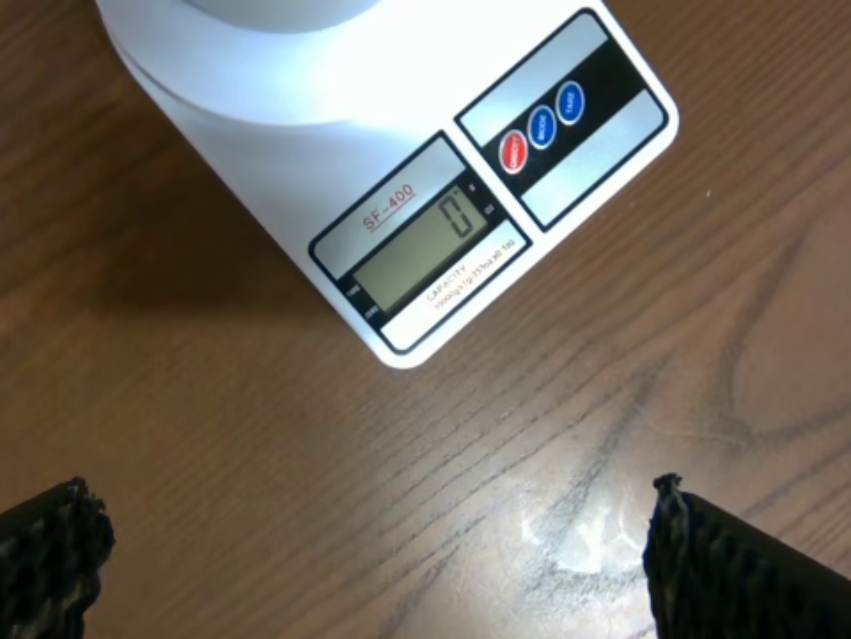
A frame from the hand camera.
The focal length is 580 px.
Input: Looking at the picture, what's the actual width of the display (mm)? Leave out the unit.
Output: 19
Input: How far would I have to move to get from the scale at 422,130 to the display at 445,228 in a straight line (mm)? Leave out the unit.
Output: 37
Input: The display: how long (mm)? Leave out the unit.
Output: 51
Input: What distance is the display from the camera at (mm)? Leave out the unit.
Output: 217
